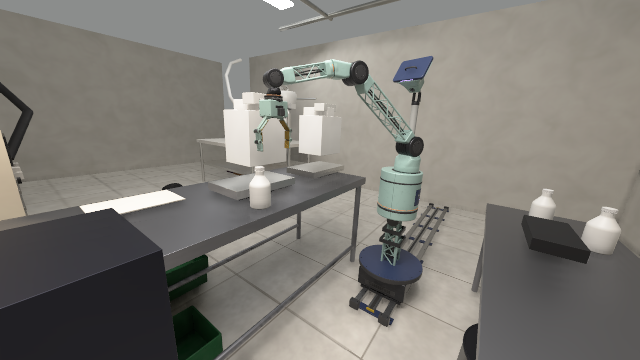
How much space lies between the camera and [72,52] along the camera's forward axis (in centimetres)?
448.3

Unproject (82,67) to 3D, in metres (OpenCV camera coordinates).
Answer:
(-4.790, -2.269, 4.624)

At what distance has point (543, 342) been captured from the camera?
24.93 inches

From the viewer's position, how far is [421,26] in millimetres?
3688

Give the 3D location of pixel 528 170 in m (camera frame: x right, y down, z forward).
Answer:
(2.941, -0.134, 3.235)

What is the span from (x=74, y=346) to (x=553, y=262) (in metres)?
1.659

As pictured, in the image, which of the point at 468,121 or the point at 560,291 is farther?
the point at 468,121

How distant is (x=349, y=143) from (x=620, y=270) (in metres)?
4.067

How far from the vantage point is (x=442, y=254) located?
2455mm

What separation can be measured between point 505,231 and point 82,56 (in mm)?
7238

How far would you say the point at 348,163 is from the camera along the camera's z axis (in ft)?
16.154

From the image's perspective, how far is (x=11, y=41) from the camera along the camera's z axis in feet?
12.837

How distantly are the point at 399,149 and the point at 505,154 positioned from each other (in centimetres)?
277.2

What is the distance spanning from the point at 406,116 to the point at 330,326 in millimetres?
3602

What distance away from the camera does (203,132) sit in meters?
6.806

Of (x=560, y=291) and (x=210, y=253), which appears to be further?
(x=210, y=253)

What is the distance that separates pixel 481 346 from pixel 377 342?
1004 millimetres

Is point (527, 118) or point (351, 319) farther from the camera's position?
point (527, 118)

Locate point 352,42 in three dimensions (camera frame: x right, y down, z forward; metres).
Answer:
(0.624, -2.641, 4.403)

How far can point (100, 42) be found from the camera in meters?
4.765

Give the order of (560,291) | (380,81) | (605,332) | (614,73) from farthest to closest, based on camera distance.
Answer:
(380,81) → (614,73) → (560,291) → (605,332)

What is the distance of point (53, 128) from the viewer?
4.460 meters

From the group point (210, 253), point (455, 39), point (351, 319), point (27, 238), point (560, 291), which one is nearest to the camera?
point (27, 238)
